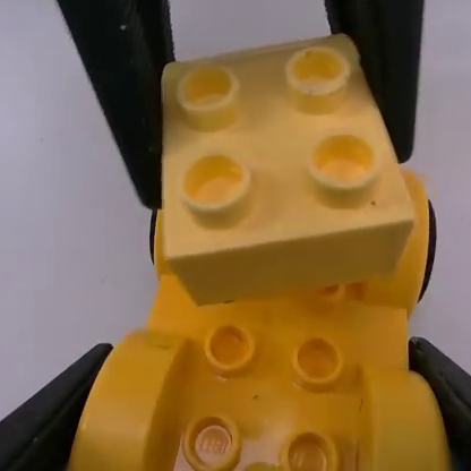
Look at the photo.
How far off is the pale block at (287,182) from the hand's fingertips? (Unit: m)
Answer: My estimate: 0.052 metres.
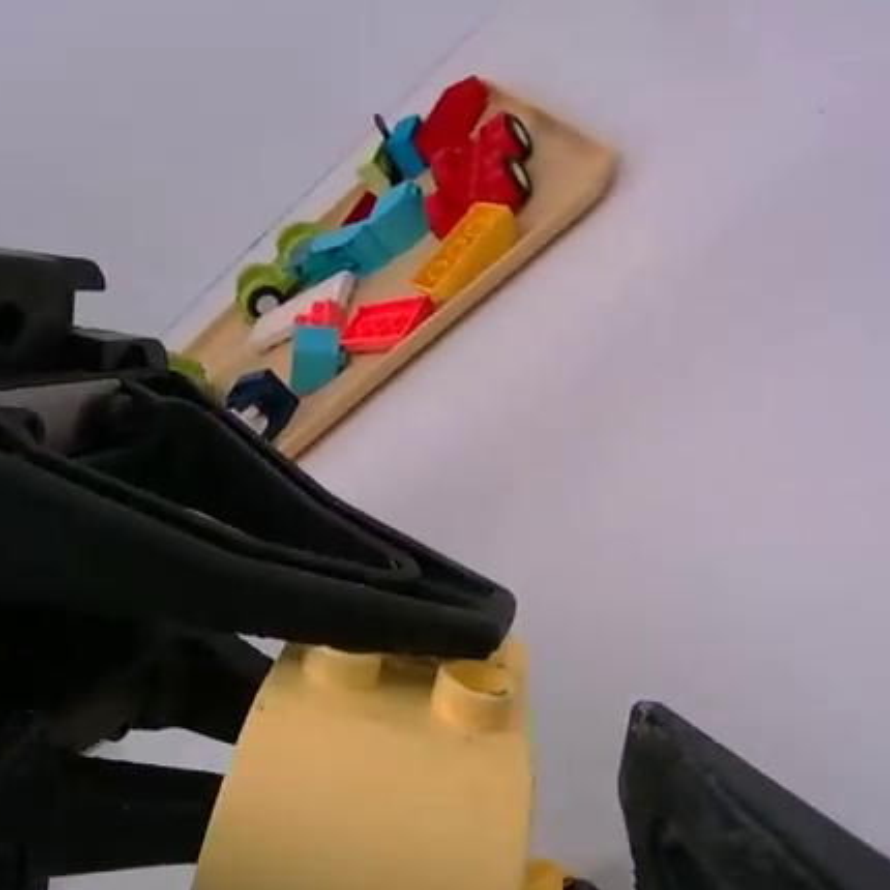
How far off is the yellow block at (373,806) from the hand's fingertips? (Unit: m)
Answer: My estimate: 0.012 metres.
